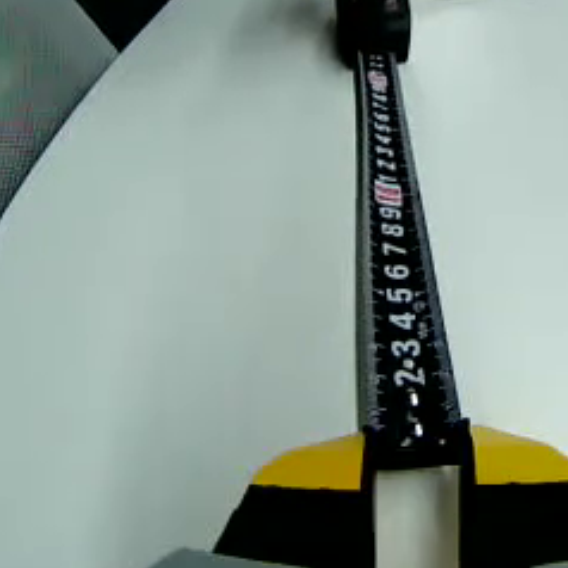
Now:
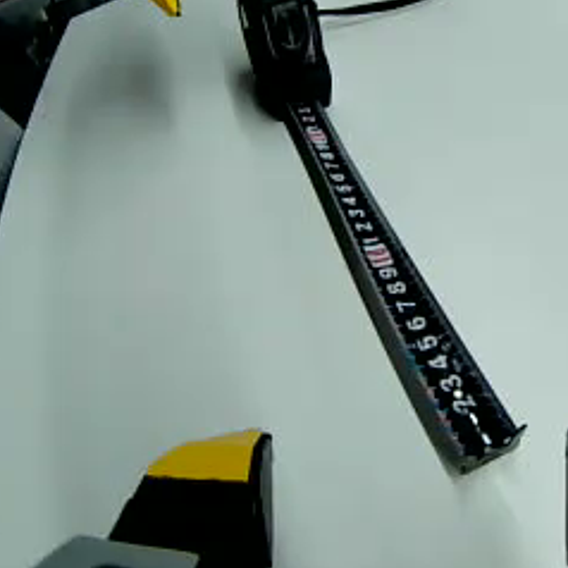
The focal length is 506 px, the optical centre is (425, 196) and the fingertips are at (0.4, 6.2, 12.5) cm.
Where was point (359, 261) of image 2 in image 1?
[365, 194]
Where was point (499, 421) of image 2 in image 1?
[444, 410]
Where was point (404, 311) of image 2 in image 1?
[389, 255]
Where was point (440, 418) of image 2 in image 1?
[370, 383]
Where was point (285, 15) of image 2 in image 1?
out of view
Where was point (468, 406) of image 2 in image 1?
[414, 382]
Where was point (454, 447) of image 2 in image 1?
[372, 422]
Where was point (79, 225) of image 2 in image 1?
[133, 141]
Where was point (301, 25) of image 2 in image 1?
out of view
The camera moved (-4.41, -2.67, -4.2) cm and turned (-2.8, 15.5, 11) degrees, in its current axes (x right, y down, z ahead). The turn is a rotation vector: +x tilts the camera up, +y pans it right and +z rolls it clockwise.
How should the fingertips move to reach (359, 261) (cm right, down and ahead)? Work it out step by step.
Match in image 1: (365, 194)
Lens distortion: small
With the camera's turn undone = (365, 194) rotated by (2.8, -15.5, -11) degrees = (217, 194)
Shift in x = 217 - 359 = -142 px
Pixels from centre = 217 - 425 = -208 px
Depth = (focal length · move right - pixels from centre · move ahead) / shift = (506 · (-4.41) - (-208) · (-4.2)) / (-142) = (-2231.46 - 873.6) / (-142) = -3105.06 / (-142) = 21.9 cm
Right of the camera = (x - centre x) · depth / focal length = (359 - 425) · 21.9 / 506 = -2.9 cm
Down from the camera = (y - centre y) · depth / focal length = (261 - 196) · 21.9 / 506 = 2.8 cm
From the fingertips = (right, down, depth) - fingertips = (-2.9, 2.8, 21.9) - (0.4, 6.2, 12.5) = (-3.3, -3.4, 9.4) cm
Is that point where the fingertips would close? no
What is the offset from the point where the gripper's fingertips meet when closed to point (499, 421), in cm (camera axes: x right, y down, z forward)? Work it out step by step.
Match in image 1: (444, 410)
Lens distortion: noticeable, but triangulation still works here
With the camera's turn undone = (444, 410) rotated by (2.8, -15.5, -11) degrees = (345, 390)
Shift in x = 345 - 499 = -154 px
Pixels from centre = 345 - 425 = -80 px
Depth = (focal length · move right - pixels from centre · move ahead) / shift = (506 · (-4.41) - (-80) · (-4.2)) / (-154) = (-2231.46 - 336) / (-154) = -2567.46 / (-154) = 16.7 cm
Right of the camera ≈ 2.6 cm
Down from the camera ≈ 8.1 cm
From the fingertips = (right, down, depth) - fingertips = (2.6, 8.1, 16.7) - (0.4, 6.2, 12.5) = (2.2, 1.9, 4.2) cm
Is that point where the fingertips would close? no
